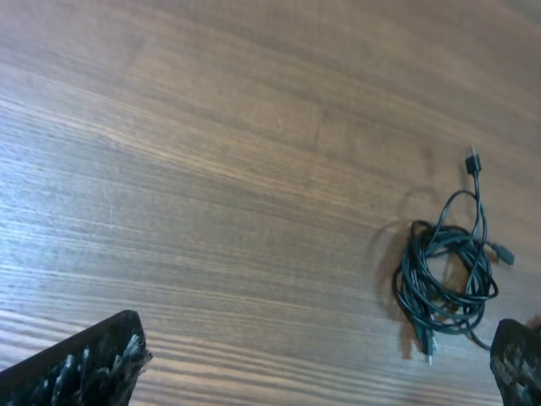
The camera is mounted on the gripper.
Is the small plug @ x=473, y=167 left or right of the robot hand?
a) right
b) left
a
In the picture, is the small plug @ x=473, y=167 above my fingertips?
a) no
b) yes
b
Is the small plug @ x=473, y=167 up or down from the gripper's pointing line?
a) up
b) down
b
